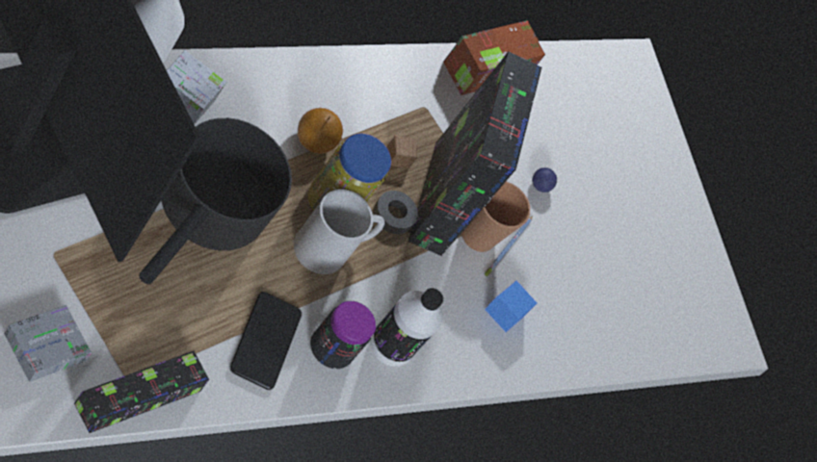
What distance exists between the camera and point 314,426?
432.8cm

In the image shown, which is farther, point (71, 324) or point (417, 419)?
point (417, 419)

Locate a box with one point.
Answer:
[195,84]

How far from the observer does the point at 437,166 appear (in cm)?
346.0

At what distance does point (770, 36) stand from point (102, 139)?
2.617m

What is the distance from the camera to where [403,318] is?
127.22 inches

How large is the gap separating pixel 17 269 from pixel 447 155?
677 millimetres

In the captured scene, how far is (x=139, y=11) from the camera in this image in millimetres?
3125

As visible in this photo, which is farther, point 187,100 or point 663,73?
point 663,73

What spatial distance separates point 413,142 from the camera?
3.486 metres

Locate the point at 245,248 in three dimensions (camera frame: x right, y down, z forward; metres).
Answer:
(-0.237, 0.026, 3.317)

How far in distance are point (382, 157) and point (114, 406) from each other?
0.554 metres

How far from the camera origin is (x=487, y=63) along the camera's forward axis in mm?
3568

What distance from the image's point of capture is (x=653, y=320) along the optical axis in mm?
3550

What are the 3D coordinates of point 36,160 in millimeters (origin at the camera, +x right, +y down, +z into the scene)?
(-527, -100, 3239)

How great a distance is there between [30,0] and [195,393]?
583 millimetres

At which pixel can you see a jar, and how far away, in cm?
(343, 334), 320.1 cm

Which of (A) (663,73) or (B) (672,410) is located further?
(A) (663,73)

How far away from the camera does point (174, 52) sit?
3.436m
